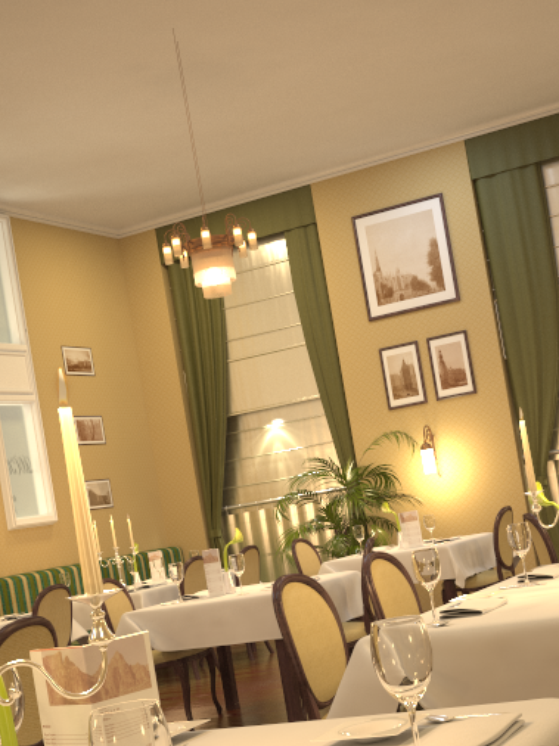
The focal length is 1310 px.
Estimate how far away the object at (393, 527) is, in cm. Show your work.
Opposite edges: (389, 502), (391, 547)
Real size ≈ 35.3 cm
Size in pixels = sqrt((391 - 389)^2 + (547 - 502)^2) = 45 px
Depth = focal length * real size / size in pixels = 1310 * 35.3 / 45 = 1027.6 cm
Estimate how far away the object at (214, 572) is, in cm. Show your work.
Opposite edges: (206, 549), (220, 595)
Real size ≈ 28.3 cm
Size in pixels = sqrt((220 - 206)^2 + (595 - 549)^2) = 48 px
Depth = focal length * real size / size in pixels = 1310 * 28.3 / 48 = 772.4 cm
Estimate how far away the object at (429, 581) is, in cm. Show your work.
Opposite edges: (423, 544), (438, 625)
Real size ≈ 25.2 cm
Size in pixels = sqrt((438 - 423)^2 + (625 - 544)^2) = 82 px
Depth = focal length * real size / size in pixels = 1310 * 25.2 / 82 = 402.6 cm
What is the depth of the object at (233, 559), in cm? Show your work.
Opposite edges: (234, 528), (237, 587)
Real size ≈ 35.2 cm
Size in pixels = sqrt((237 - 234)^2 + (587 - 528)^2) = 59 px
Depth = focal length * real size / size in pixels = 1310 * 35.2 / 59 = 781.6 cm
